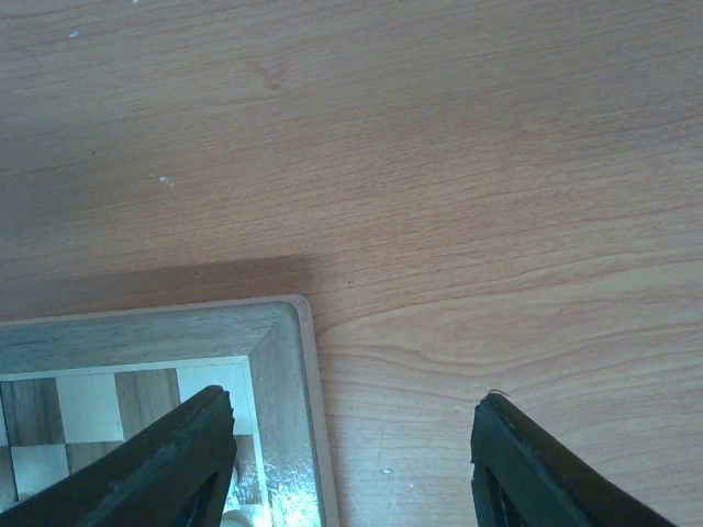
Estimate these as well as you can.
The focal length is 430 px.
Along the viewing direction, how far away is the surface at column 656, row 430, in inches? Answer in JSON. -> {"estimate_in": 7.0}
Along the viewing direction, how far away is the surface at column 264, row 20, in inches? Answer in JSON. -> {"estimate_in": 7.5}
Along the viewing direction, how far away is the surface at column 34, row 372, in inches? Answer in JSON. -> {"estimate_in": 7.5}
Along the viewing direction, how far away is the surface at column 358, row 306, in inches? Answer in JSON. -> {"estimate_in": 7.6}
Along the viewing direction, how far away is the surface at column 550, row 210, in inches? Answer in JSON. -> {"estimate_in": 7.0}
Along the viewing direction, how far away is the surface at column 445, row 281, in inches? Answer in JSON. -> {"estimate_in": 7.4}
